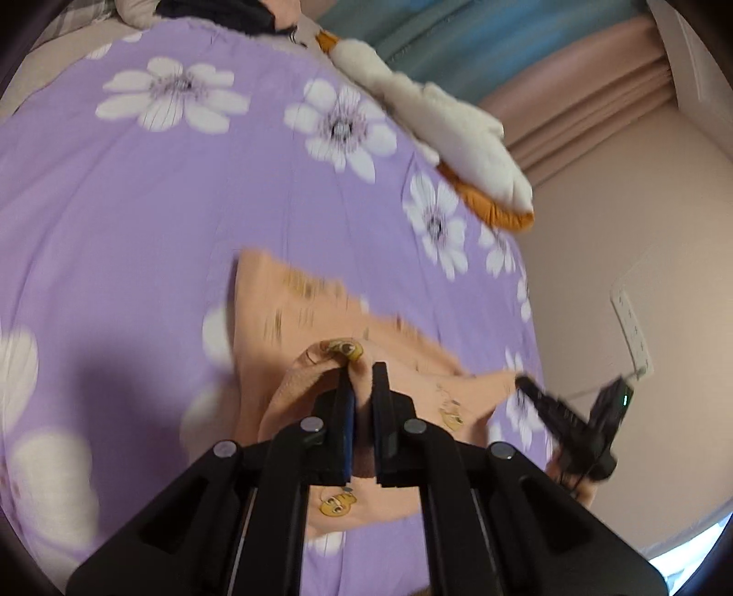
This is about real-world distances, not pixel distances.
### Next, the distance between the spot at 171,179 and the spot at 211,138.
Roughly 101 mm.

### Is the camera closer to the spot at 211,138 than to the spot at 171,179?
No.

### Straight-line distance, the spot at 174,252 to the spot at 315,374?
Roughly 179 mm.

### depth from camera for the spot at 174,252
Roughly 196 mm.

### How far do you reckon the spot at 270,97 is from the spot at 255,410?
Roughly 509 mm.

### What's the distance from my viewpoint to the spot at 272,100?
Roughly 397 mm.

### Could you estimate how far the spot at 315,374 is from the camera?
Roughly 114 mm.

